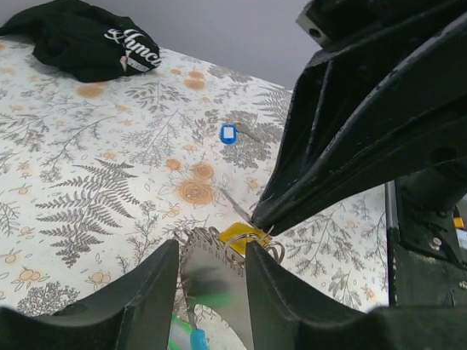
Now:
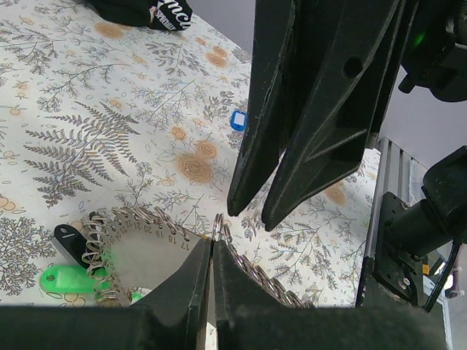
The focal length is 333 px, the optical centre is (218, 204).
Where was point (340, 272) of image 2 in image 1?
[364, 250]
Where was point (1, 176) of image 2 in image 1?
[22, 252]
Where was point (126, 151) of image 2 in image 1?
[128, 195]
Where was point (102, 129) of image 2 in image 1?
[102, 183]
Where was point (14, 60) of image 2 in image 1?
[12, 145]
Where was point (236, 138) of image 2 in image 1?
[230, 151]
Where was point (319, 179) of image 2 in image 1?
moved
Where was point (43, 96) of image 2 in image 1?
[44, 170]
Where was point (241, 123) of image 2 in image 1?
[231, 135]
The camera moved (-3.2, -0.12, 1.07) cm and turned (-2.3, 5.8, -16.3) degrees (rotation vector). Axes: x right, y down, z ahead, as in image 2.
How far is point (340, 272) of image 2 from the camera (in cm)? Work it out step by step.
Same point in image 1: (364, 250)
Lens distortion: small
Corrected for the turn = (364, 250) rotated by (2.3, -5.8, 16.3) degrees = (309, 268)
Disparity in x = 309 - 340 = -31 px
Pixels from centre = 309 - 218 = 91 px
Depth = (focal length * move right - pixels from centre * move ahead) / disparity = (333 * (-3.2) - 91 * 1.07) / (-31) = (-1065.6 - 97.37) / (-31) = -1162.97 / (-31) = 37.5 cm
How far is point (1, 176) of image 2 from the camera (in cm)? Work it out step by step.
Same point in image 1: (22, 252)
Lens distortion: small
Corrected for the turn = (22, 252) rotated by (2.3, -5.8, 16.3) degrees = (-30, 176)
Disparity in x = -30 - 1 = -31 px
Pixels from centre = -30 - 218 = -248 px
Depth = (focal length * move right - pixels from centre * move ahead) / disparity = (333 * (-3.2) - (-248) * 1.07) / (-31) = (-1065.6 - (-265.36)) / (-31) = -800.24 / (-31) = 25.8 cm
